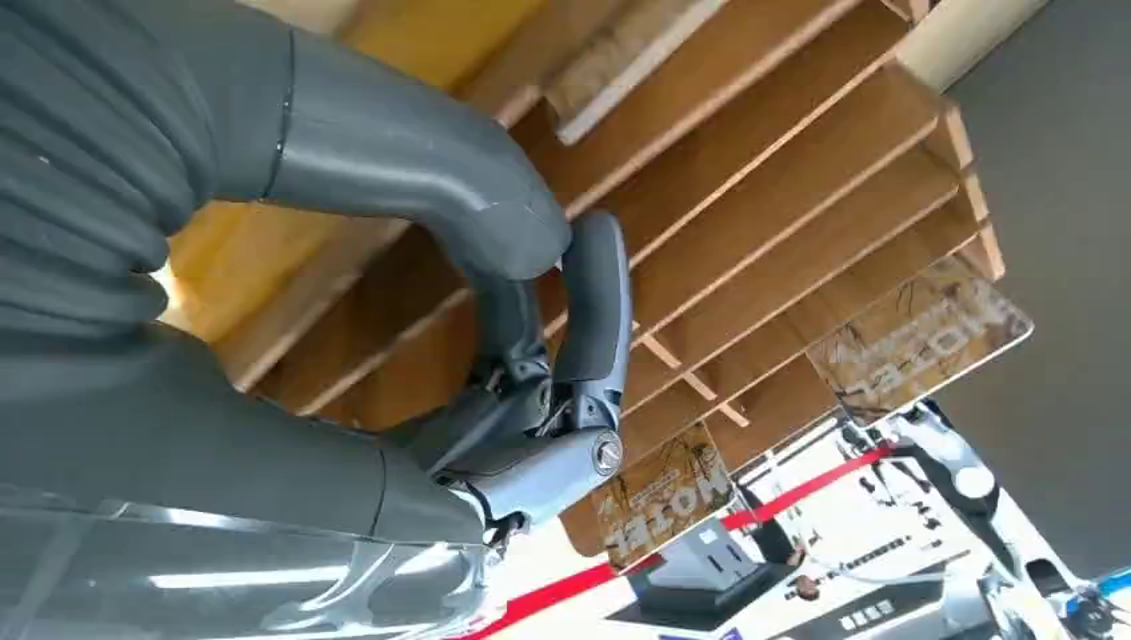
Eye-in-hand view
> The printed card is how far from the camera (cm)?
21.7 centimeters.
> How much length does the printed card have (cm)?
5.6 centimeters.
